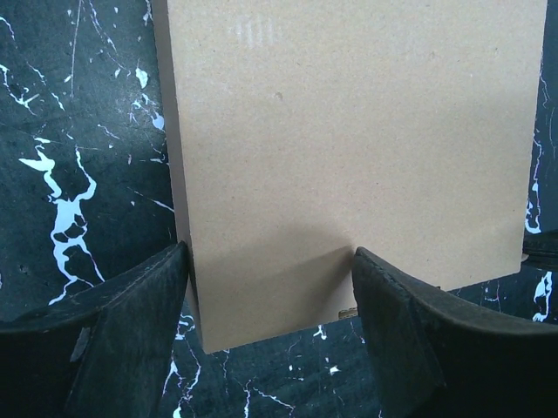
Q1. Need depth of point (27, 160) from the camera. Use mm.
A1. 155

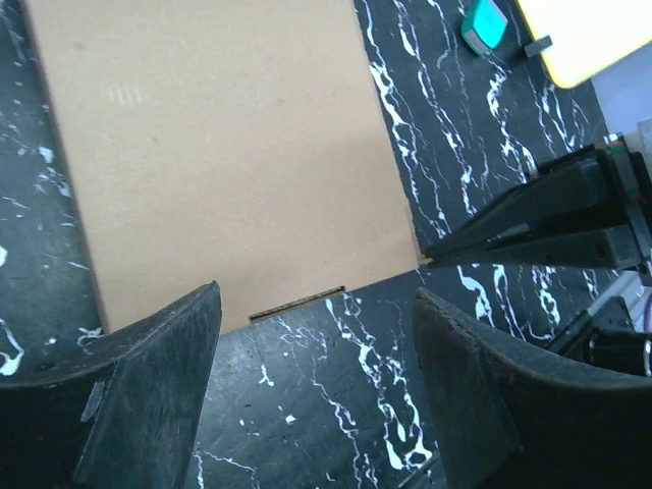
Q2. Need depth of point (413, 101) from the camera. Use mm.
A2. 368

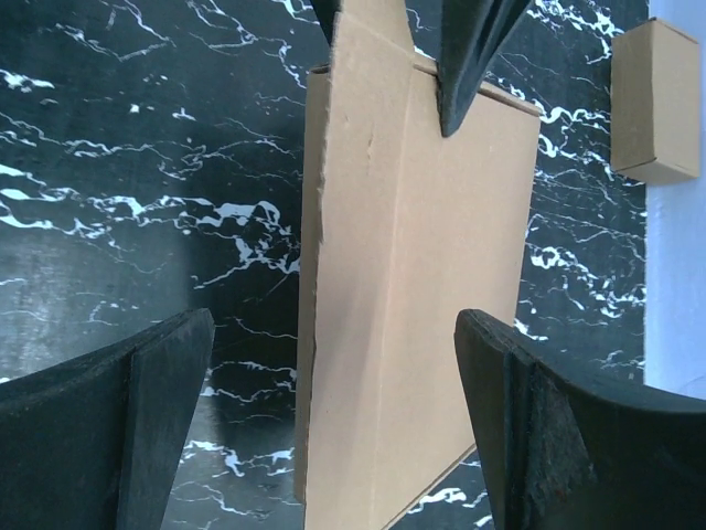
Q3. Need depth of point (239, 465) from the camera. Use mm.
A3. 335

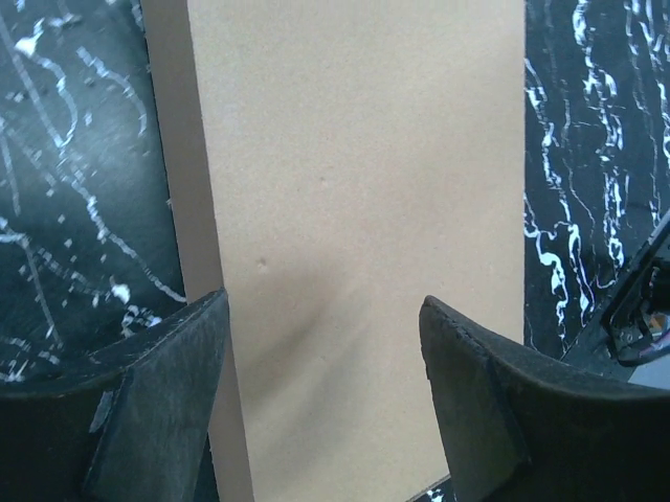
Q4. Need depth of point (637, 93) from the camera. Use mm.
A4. 420

